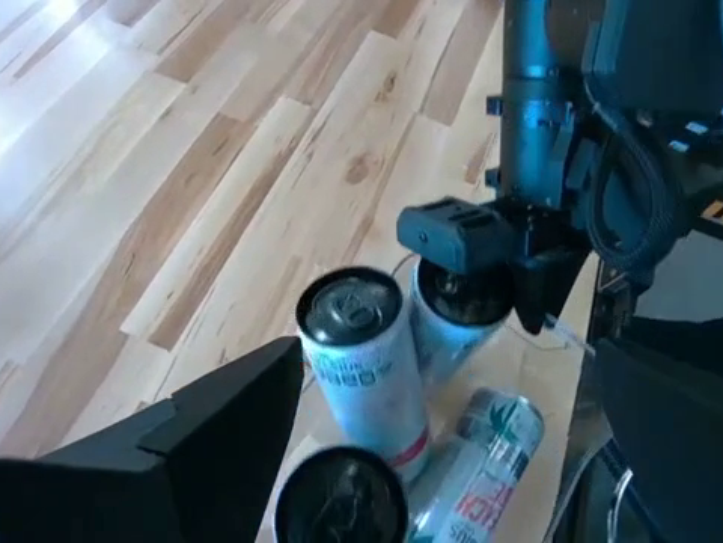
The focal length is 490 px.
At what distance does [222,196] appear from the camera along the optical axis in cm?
45.4

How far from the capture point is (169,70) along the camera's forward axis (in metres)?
0.517

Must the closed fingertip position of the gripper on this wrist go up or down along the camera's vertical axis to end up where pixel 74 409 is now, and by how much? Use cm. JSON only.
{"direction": "down", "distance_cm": 7.8}

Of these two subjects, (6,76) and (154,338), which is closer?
(154,338)

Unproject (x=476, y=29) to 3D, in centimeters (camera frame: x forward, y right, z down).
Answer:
(58.9, 14.2, -29.8)

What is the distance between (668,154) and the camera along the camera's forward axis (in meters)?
0.201

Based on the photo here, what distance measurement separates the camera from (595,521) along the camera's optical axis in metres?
0.349

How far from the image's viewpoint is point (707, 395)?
0.232 ft

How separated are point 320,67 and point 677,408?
1.743 ft

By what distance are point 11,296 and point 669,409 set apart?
1.484 ft

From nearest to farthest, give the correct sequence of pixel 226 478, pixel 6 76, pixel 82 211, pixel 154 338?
pixel 226 478
pixel 154 338
pixel 82 211
pixel 6 76

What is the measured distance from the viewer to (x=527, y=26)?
21.7 centimetres

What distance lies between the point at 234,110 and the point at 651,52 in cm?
41.7

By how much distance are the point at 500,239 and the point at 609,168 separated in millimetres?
61

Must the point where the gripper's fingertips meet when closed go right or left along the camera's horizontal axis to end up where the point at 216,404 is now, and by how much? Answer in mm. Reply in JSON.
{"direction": "left", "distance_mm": 42}

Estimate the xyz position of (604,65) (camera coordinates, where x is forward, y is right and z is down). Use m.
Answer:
(0.161, 0.084, -0.071)

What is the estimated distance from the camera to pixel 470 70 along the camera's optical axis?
555 millimetres

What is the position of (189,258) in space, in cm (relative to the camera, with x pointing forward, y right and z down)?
(42.3, -14.2, -1.0)

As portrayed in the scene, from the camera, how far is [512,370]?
1.304 ft

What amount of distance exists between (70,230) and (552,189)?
38.5 centimetres

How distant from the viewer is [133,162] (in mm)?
463

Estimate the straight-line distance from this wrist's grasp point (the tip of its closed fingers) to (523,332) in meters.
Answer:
0.329

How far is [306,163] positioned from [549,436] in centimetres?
32.6

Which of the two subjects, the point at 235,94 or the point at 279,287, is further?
the point at 235,94

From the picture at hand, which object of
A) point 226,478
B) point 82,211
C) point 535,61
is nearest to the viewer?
point 226,478

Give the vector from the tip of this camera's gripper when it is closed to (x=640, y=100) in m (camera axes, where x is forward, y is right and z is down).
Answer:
(0.057, 0.079, -0.081)

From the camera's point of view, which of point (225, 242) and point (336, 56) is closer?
point (225, 242)
